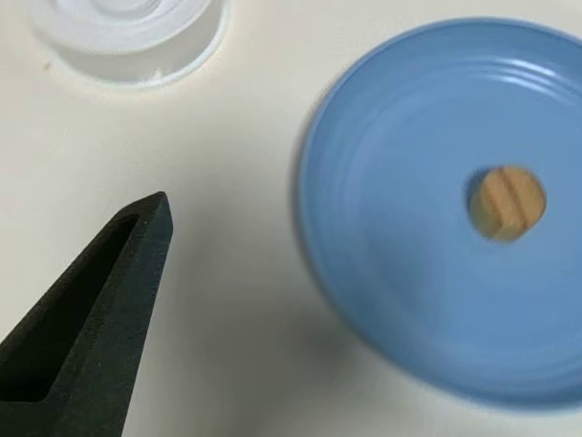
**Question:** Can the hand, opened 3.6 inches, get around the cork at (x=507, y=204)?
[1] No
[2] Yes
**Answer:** [2] Yes

